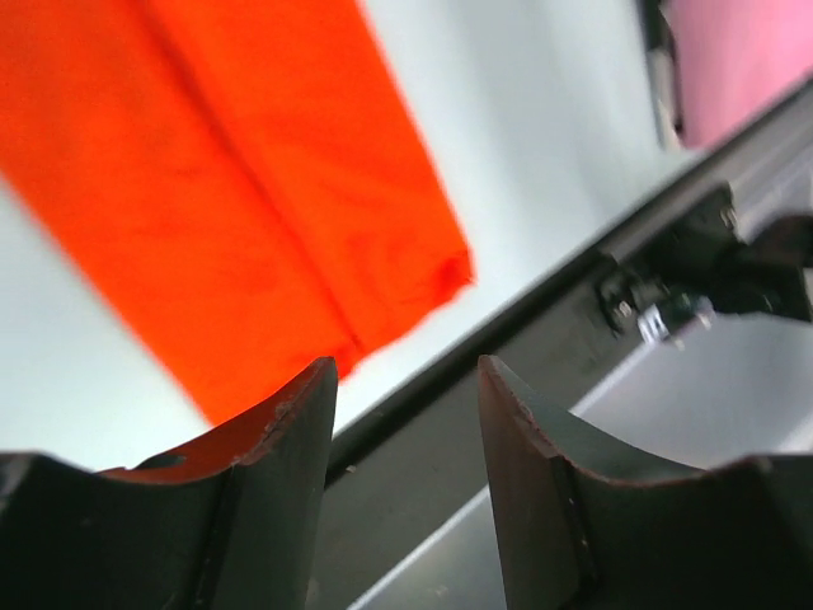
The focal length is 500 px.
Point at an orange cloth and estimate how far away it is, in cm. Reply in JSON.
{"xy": [221, 155], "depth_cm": 29.1}
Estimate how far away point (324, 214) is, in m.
0.33
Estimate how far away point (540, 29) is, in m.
0.38
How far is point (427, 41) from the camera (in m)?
0.34
